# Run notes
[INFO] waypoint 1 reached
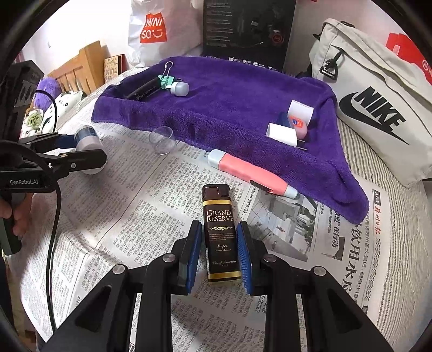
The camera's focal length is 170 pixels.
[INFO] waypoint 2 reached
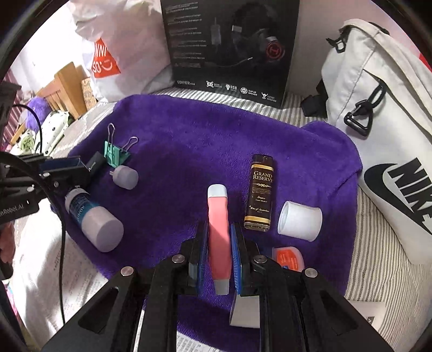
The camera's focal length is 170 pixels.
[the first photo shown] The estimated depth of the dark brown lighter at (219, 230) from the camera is 4.6 inches.
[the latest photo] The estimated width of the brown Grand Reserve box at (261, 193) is 0.9 inches.
